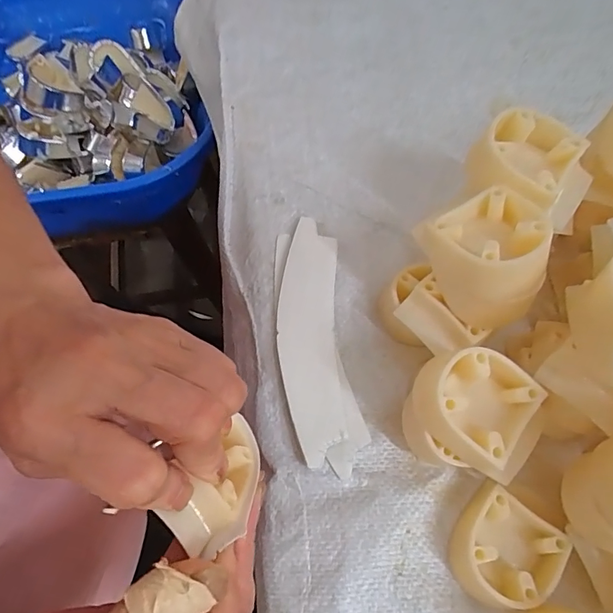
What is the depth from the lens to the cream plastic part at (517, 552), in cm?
21.9
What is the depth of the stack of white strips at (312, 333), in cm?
26.2
